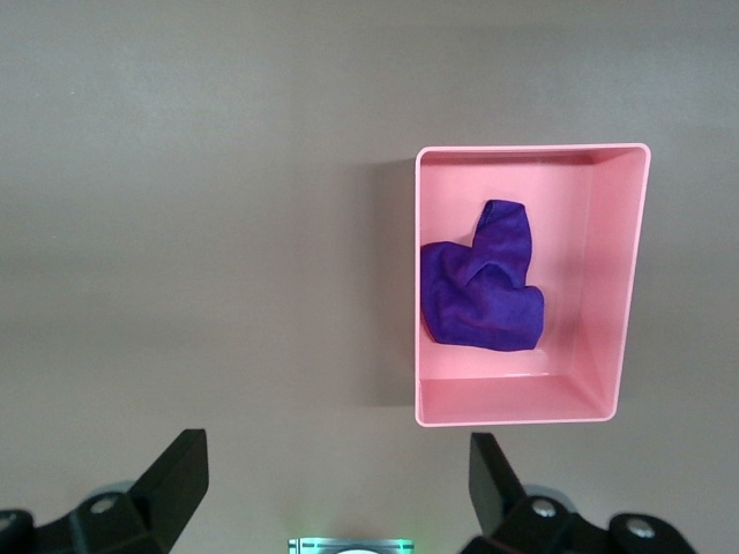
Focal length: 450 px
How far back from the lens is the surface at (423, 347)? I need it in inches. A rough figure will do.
24

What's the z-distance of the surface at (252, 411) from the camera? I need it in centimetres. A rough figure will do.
64

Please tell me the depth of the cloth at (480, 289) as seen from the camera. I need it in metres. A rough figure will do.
0.55

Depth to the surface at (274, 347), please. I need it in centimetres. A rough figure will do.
61

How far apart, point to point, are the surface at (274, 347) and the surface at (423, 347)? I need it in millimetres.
204

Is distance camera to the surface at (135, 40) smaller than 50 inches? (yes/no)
yes

